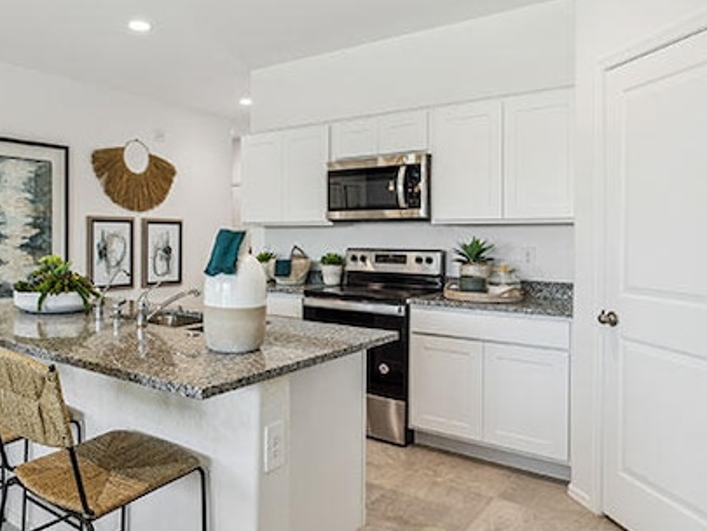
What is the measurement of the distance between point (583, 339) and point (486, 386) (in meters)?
0.66

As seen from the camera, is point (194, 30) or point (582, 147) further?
point (194, 30)

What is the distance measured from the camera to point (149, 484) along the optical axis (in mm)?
1571

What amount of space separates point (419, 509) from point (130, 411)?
5.04ft

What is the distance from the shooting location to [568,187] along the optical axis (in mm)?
3411

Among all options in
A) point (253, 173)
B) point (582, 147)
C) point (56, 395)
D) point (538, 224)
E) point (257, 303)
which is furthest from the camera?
point (253, 173)

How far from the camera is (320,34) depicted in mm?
4052

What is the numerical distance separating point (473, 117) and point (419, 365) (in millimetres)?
1574

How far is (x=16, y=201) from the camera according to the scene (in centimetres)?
449

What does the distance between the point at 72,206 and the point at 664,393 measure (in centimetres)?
470

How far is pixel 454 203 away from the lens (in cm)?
380

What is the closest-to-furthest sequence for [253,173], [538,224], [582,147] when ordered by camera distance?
[582,147] < [538,224] < [253,173]

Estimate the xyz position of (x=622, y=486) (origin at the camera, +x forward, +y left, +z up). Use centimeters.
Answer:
(272, -116, -97)

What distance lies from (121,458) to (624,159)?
2.35m

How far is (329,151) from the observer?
4303 mm

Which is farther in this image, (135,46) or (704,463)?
(135,46)

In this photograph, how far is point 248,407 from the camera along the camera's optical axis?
1.65m

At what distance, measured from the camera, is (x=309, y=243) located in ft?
15.7

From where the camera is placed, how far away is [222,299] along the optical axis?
174cm

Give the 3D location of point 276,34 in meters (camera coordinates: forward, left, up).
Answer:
(4.01, 0.56, 1.65)

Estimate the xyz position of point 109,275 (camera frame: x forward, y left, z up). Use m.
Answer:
(5.37, 2.41, -0.09)

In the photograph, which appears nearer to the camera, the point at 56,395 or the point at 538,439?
the point at 56,395

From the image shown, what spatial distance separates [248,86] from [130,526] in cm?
429
